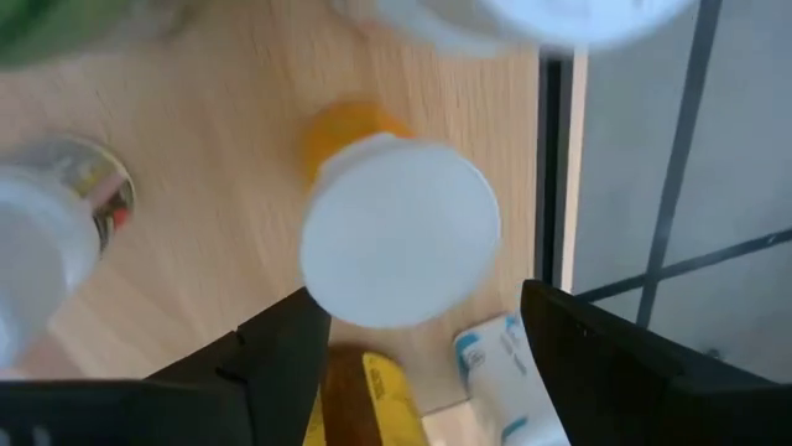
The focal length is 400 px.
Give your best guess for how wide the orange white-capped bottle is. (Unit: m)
~0.041 metres
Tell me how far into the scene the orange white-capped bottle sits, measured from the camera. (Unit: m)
~0.083 metres
